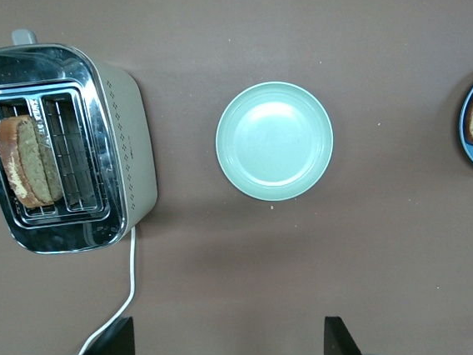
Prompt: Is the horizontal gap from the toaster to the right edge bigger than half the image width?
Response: yes

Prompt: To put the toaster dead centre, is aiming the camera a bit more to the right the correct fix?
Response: no

